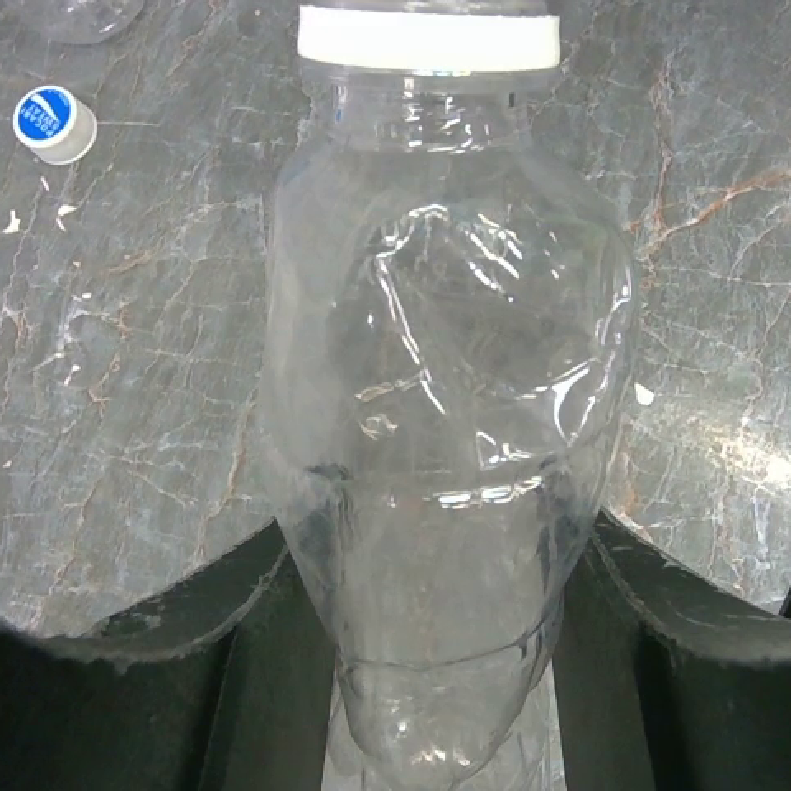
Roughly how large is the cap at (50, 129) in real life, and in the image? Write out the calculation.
Physical size: about 2.9 cm
Edges: (31, 151), (76, 101)
Apparent size = sqrt((76 - 31)^2 + (151 - 101)^2) = 67 px
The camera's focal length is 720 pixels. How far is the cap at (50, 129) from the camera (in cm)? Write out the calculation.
Depth = focal length * physical size / apparent size = 720 * 2.9 / 67 = 31.2 cm
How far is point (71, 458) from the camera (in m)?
0.286
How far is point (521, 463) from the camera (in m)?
0.080
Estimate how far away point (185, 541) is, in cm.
27.5
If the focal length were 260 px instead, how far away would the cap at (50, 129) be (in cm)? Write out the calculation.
Depth = focal length * physical size / apparent size = 260 * 2.9 / 67 = 11.3 cm
